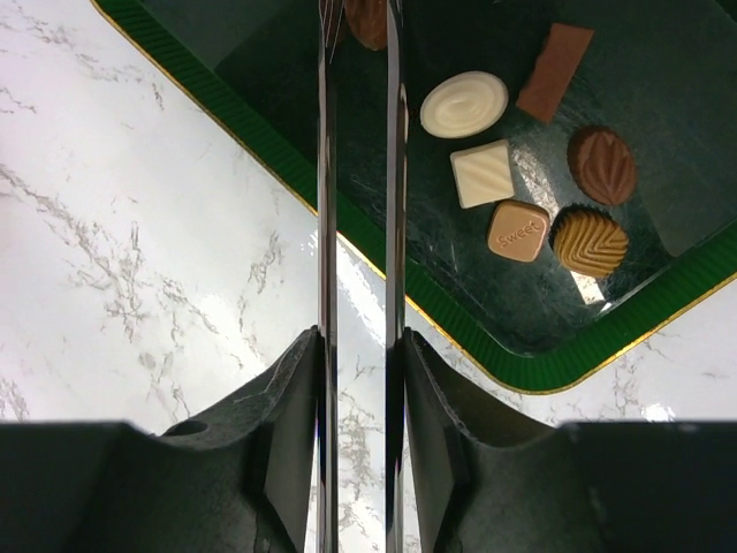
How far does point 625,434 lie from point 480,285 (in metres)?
0.203

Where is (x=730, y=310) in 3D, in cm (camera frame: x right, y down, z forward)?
(17.4, 1.6, 21.2)

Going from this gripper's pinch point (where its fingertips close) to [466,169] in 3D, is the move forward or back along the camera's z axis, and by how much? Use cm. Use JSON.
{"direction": "forward", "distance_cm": 5.1}

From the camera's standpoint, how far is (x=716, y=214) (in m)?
0.196

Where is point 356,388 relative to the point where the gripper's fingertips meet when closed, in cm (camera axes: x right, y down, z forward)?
(-0.4, 4.8, 12.8)

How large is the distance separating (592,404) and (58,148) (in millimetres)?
343

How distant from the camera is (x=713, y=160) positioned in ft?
0.623

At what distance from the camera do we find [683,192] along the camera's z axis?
0.197 meters

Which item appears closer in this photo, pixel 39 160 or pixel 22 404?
pixel 39 160

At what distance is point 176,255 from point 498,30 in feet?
0.695

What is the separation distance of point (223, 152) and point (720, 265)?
0.243 m

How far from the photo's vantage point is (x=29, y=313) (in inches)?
12.57

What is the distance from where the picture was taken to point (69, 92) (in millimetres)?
253

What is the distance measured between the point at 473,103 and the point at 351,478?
24.4 cm

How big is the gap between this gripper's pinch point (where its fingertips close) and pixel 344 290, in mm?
108

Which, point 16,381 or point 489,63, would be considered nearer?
point 489,63

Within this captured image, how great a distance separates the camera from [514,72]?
0.197 m

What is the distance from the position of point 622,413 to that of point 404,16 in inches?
9.06

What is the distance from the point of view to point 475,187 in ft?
0.661

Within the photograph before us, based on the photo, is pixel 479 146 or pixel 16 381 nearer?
pixel 479 146

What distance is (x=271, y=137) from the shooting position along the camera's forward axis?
0.740 feet

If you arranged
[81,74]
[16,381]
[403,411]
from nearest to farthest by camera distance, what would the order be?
[403,411] < [81,74] < [16,381]

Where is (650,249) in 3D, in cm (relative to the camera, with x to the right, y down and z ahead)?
(13.2, -1.3, 20.8)

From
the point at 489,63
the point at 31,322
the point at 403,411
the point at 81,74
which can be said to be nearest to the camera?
the point at 403,411

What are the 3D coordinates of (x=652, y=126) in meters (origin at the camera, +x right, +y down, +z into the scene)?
(0.123, -0.065, 0.191)

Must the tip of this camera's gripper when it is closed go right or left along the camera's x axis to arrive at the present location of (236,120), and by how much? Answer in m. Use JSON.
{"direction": "left", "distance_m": 0.061}

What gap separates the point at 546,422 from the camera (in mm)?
255
